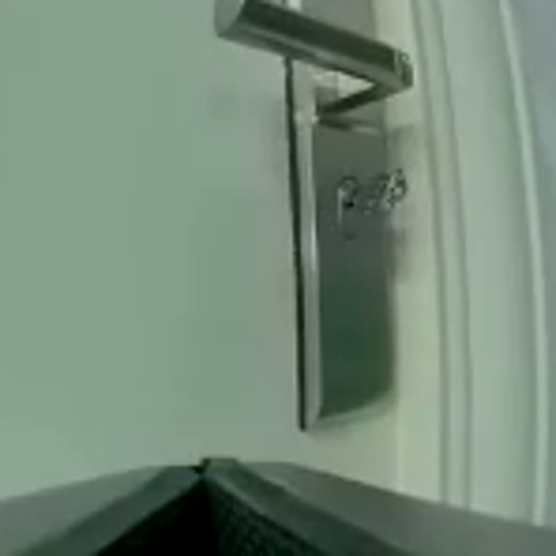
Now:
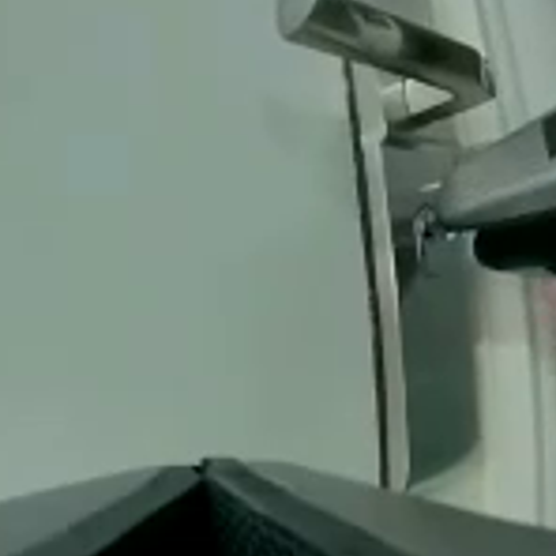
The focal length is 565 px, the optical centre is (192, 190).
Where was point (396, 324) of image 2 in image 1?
[316, 280]
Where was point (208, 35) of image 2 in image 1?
[161, 27]
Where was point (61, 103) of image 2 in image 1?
[33, 84]
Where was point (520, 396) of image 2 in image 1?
[429, 352]
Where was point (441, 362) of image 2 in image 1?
[357, 315]
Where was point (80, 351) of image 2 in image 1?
[42, 286]
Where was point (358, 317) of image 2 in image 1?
[282, 271]
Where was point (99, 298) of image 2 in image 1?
[59, 244]
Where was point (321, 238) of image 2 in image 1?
[251, 203]
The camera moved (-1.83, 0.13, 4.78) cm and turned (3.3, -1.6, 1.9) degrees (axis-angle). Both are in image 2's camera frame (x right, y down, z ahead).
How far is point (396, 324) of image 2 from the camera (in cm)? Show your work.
In image 1: (316, 280)
Lens distortion: too large to triangulate
Depth ≈ 26.4 cm
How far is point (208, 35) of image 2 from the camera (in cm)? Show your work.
In image 1: (161, 27)
Lens distortion: small
Corrected for the turn = (161, 27) rotated by (-3.3, 1.6, -1.9) degrees = (172, 63)
Parallax in x = 172 - 208 = -36 px
Pixels from centre = 172 - 192 = -20 px
Depth = (focal length * move right - pixels from centre * move ahead) / parallax = (565 * (-1.83) - (-20) * 4.78) / (-36) = (-1033.95 - (-95.6)) / (-36) = -938.35 / (-36) = 26.1 cm
